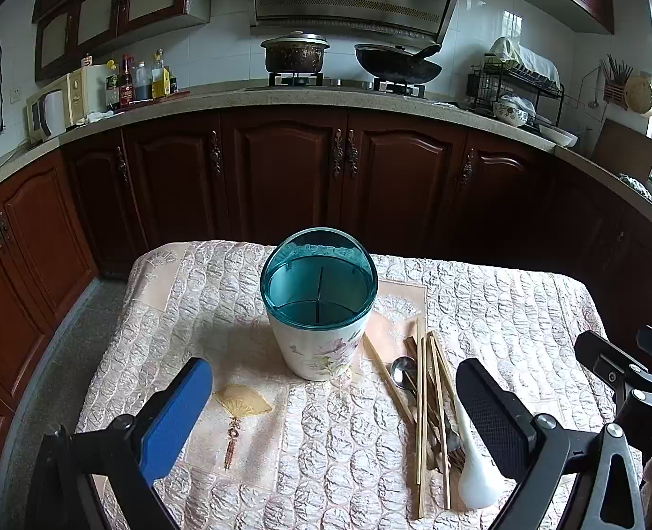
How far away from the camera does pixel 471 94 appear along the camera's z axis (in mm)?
1157

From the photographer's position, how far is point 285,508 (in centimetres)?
20.1

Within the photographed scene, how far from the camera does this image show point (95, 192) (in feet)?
2.94

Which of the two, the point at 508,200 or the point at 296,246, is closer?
the point at 296,246

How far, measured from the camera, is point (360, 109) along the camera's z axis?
0.79 meters

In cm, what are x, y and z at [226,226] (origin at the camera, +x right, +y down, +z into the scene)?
(-37.5, -14.7, 103.2)

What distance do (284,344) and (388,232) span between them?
32.38 inches

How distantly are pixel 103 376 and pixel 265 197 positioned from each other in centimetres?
78.5

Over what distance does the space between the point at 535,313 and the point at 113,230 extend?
4.807 feet

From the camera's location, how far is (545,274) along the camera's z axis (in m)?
0.45

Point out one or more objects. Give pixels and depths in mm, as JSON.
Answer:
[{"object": "utensil holder", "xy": [318, 306], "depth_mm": 303}, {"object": "quilted tablecloth", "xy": [496, 312], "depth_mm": 409}]

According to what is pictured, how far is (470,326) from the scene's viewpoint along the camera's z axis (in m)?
0.40

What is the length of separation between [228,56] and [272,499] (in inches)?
62.70

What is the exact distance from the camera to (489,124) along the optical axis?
2.484 feet

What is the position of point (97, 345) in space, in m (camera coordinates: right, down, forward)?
(-0.955, 0.321, 0.882)

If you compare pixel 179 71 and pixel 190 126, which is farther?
pixel 179 71

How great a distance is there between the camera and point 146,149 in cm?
82.9

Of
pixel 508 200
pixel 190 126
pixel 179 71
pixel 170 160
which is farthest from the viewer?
pixel 179 71
